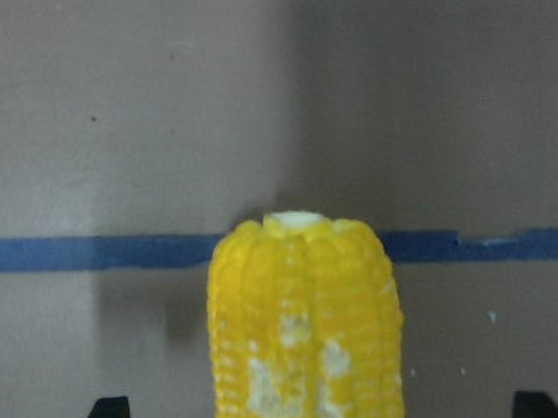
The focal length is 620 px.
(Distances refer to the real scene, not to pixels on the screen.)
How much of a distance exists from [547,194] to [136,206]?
0.13 meters

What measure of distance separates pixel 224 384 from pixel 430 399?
78 mm

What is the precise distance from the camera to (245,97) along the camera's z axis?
0.19 m

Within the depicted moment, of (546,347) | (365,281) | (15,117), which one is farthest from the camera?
(546,347)

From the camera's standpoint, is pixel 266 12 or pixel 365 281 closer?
pixel 365 281

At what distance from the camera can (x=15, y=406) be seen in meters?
0.19

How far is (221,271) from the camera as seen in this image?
0.16 meters

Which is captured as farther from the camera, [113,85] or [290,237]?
[113,85]

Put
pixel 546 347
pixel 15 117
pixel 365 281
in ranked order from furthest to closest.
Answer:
pixel 546 347
pixel 15 117
pixel 365 281

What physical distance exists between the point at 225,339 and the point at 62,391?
0.223 feet

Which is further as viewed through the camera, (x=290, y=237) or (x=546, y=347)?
(x=546, y=347)

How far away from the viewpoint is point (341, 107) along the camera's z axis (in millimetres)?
190

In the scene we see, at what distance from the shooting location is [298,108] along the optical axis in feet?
0.62

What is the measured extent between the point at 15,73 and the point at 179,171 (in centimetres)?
5.6

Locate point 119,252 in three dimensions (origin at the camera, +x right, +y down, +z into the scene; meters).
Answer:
(-0.048, 0.013, 0.188)

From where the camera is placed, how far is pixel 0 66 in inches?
7.08

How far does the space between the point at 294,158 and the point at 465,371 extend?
0.09 metres

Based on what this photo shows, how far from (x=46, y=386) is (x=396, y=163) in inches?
4.98

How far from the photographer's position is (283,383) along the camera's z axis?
14.8 centimetres

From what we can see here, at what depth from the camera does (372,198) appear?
19.4 centimetres

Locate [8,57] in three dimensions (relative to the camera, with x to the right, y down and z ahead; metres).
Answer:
(-0.079, -0.044, 0.180)

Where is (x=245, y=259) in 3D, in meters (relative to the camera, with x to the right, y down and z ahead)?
(-0.008, 0.012, 0.154)

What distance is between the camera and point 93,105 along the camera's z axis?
0.18 metres
